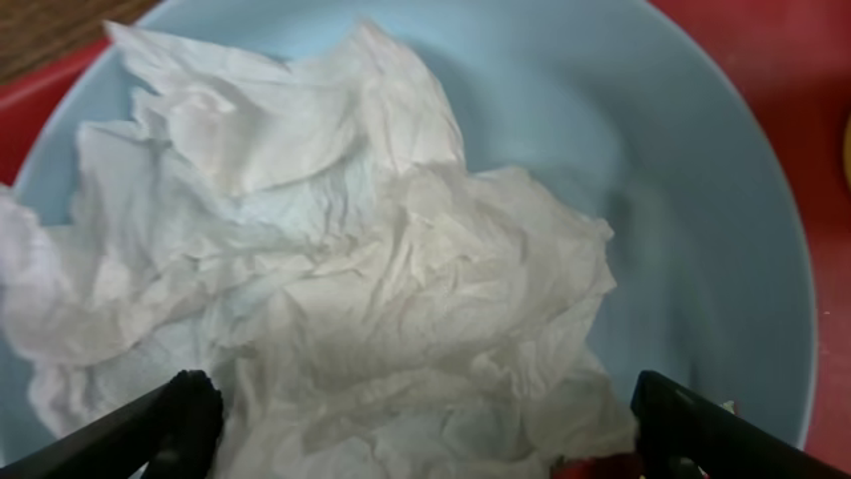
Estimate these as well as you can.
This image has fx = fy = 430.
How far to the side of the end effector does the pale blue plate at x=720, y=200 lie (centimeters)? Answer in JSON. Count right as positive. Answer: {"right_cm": 7.9}
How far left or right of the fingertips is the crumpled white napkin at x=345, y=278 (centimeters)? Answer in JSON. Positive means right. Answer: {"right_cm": -1.8}
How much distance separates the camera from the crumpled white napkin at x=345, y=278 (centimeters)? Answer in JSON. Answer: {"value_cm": 9.8}
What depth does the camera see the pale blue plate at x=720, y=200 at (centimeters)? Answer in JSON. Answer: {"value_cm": 11.4}
